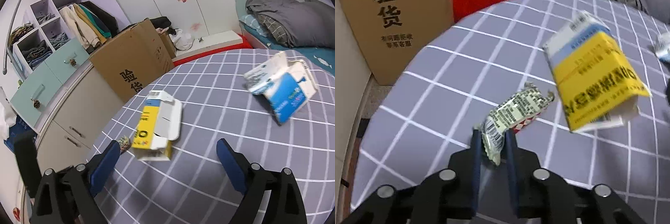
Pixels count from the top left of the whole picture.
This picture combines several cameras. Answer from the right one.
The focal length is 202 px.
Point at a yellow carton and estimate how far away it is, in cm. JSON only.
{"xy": [595, 82], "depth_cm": 12.8}
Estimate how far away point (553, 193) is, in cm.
6.6
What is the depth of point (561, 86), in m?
0.155
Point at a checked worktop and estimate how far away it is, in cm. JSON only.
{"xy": [637, 177], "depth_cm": 11.0}
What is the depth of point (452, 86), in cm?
15.8
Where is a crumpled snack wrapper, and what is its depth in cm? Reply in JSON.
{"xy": [513, 115], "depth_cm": 12.9}
